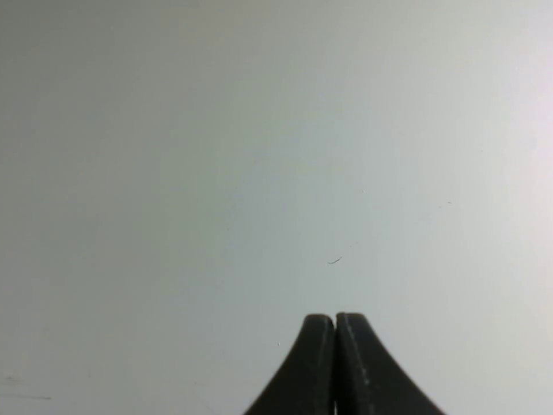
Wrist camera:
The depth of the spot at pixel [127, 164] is 0.366 m.
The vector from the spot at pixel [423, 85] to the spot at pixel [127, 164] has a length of 0.222 m.
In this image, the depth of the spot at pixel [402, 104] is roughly 0.383 m.
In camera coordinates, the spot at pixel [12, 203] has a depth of 0.358 m.
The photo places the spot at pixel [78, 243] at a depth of 0.359 m.
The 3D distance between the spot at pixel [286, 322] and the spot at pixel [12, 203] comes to 0.195 m.
